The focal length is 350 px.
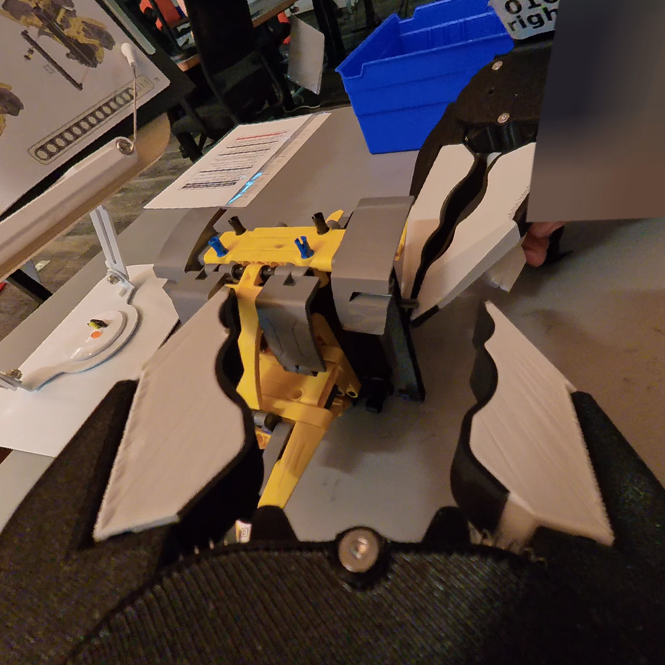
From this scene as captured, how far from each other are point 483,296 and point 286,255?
16.9 centimetres

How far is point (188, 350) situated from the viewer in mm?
102

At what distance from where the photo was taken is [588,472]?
0.063m

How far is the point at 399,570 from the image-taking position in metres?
0.050

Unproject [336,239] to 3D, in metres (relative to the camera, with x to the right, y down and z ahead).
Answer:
(0.003, -0.040, 0.147)

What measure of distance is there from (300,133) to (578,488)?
64.6 centimetres

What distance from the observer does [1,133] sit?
0.235m

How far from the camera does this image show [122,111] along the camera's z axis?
0.940 feet

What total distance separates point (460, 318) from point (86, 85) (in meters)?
0.322

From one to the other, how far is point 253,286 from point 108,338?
0.275 m

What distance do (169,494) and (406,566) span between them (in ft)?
0.142

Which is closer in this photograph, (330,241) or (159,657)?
(159,657)

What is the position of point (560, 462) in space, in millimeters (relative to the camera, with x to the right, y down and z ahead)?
(46, 26, 66)

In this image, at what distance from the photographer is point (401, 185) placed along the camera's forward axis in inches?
15.34

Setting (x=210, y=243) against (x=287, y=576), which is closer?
(x=287, y=576)

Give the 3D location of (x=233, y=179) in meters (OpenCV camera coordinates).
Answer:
(-0.148, -0.238, 0.551)

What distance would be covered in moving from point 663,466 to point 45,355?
0.508 m

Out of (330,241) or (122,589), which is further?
(330,241)

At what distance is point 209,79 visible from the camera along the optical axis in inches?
67.22

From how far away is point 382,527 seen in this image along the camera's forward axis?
183 millimetres

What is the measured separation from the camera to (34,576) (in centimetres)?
5.7
